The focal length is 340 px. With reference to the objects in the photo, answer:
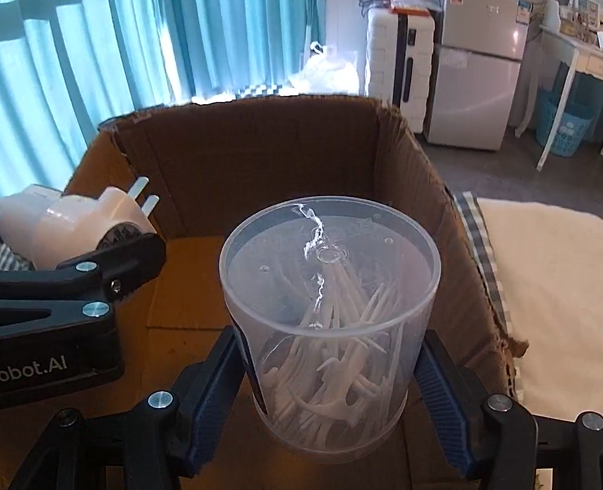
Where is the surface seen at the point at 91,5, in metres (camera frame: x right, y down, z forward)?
(-0.994, -1.083, 1.054)

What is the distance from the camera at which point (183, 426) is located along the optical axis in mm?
70

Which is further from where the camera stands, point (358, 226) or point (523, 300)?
point (523, 300)

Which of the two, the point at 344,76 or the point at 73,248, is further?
the point at 344,76

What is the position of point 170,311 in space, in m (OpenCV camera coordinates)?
(-0.119, 0.059, 0.290)

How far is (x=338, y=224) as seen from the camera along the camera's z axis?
0.11 m

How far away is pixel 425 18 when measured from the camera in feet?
3.59

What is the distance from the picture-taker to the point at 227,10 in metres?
1.58

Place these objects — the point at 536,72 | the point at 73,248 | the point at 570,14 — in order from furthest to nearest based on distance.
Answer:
the point at 536,72
the point at 570,14
the point at 73,248

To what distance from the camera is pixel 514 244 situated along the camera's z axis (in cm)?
31.1

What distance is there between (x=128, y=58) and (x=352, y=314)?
75.92 inches

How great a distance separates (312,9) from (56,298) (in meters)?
1.92

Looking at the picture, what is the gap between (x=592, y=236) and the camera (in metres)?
0.31

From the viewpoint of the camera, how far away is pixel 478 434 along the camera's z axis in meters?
0.06

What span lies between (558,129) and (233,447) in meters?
1.95

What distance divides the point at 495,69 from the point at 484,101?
0.557ft

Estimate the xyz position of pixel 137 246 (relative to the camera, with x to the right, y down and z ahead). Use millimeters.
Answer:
(-66, 1, 127)

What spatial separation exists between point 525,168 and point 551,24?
790mm

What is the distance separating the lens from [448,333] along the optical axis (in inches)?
5.88

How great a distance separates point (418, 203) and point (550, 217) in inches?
10.73

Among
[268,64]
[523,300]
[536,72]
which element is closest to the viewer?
[523,300]

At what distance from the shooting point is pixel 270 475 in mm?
198

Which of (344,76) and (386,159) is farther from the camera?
(344,76)
